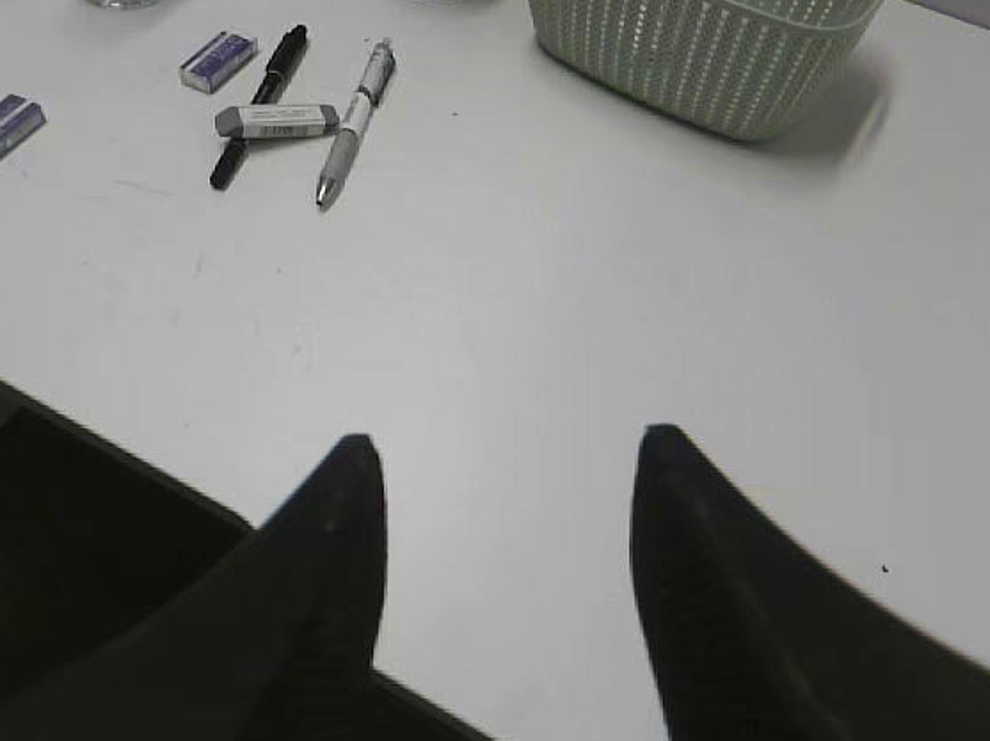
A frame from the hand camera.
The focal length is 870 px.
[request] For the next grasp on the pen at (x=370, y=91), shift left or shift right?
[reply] left
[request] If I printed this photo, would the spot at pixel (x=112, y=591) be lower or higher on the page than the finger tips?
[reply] lower
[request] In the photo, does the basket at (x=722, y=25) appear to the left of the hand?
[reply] no
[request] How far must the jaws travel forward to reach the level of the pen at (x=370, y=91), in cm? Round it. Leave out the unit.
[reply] 41
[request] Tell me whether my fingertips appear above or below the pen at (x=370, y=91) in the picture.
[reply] below
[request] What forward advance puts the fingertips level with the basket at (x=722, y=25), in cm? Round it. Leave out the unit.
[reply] 38
